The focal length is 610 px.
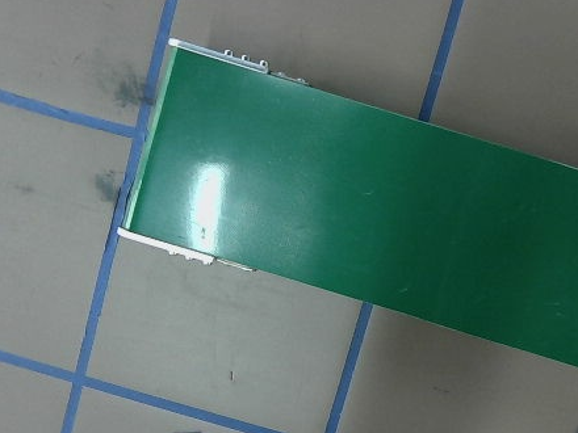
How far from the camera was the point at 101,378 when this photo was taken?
58.6cm

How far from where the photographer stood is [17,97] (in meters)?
0.571

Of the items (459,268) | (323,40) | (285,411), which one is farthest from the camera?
(285,411)

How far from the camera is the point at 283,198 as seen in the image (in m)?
0.479

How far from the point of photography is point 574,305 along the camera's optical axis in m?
0.458

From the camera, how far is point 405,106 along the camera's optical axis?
1.740 feet

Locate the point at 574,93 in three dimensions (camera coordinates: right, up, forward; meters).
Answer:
(0.249, 0.107, 0.512)

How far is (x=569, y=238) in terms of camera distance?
1.487 ft

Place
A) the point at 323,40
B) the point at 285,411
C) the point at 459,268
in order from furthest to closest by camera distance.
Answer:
the point at 285,411, the point at 323,40, the point at 459,268

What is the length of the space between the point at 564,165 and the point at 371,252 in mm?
162

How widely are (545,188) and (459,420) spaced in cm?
23.6

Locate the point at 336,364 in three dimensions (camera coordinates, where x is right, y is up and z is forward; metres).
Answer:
(0.044, -0.136, 0.558)

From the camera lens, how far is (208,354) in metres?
0.572

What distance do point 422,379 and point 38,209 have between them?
38.5cm

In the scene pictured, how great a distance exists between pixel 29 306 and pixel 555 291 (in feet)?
1.533

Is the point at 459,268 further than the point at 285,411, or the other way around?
the point at 285,411

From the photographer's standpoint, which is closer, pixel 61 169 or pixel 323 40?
pixel 323 40

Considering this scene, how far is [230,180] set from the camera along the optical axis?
48.3 centimetres

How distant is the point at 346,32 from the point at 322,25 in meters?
0.022

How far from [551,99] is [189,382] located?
1.367ft

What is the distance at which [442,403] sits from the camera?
0.550 metres

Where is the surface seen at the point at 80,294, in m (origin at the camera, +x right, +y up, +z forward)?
(-0.192, -0.073, 0.581)

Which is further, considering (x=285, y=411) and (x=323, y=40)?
(x=285, y=411)
